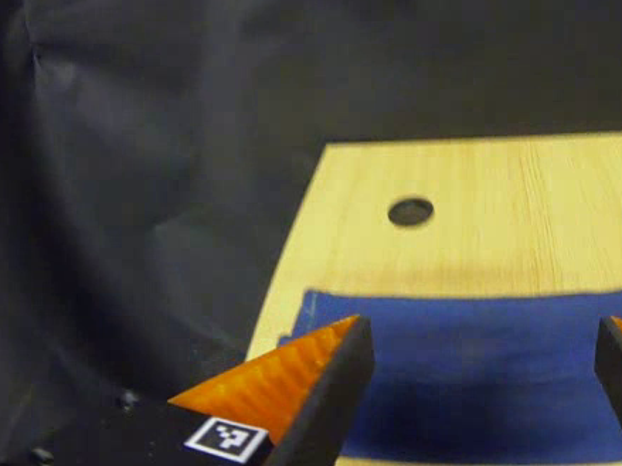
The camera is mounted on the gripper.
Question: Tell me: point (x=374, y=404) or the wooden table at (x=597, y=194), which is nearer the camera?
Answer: Point (x=374, y=404).

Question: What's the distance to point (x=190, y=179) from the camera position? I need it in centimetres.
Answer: The camera is 66.0 cm from point (x=190, y=179).

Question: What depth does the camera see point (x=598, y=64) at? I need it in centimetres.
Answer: Roughly 41.3 cm from the viewpoint.

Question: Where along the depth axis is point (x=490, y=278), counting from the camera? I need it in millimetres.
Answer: The depth is 446 mm.

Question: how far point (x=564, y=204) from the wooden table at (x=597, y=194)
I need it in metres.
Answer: Roughly 0.047 m in a straight line.

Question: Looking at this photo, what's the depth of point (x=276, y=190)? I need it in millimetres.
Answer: Looks like 702 mm.

